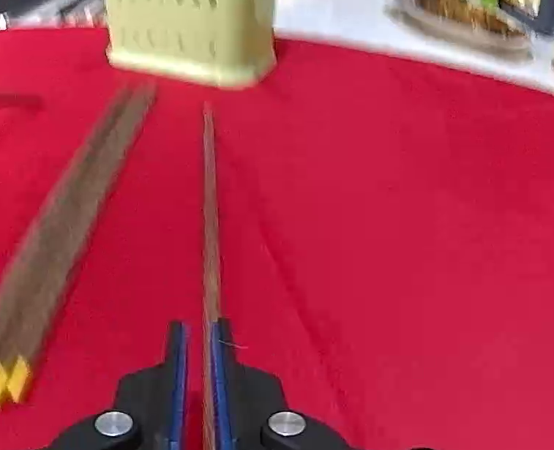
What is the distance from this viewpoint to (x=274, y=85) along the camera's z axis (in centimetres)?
34.5

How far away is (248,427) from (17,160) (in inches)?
9.67

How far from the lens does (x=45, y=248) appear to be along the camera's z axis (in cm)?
19.4

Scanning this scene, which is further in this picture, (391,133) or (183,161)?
(391,133)

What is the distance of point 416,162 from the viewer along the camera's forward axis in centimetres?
28.3

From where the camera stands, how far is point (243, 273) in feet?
0.664

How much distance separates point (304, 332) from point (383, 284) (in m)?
0.048

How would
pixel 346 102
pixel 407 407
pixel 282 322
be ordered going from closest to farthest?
pixel 407 407 → pixel 282 322 → pixel 346 102

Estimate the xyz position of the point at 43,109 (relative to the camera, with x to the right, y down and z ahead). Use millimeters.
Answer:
(-171, -88, 295)

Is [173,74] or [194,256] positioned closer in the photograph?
[194,256]

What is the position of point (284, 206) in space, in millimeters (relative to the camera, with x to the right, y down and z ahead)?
(4, -10, 239)

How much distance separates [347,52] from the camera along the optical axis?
1.367 feet

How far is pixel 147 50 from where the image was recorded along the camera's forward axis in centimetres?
34.7

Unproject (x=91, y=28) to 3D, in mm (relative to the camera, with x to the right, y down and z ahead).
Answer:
(-195, -218, 430)

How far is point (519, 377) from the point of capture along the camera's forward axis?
173mm

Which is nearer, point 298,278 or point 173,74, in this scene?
point 298,278

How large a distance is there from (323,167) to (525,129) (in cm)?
21.2

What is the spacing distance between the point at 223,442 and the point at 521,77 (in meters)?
0.536

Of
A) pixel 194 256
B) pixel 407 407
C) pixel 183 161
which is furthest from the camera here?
pixel 183 161

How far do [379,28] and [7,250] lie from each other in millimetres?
484

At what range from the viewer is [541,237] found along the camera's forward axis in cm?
24.3

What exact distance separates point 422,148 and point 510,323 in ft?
0.466

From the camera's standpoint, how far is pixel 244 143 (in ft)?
0.916
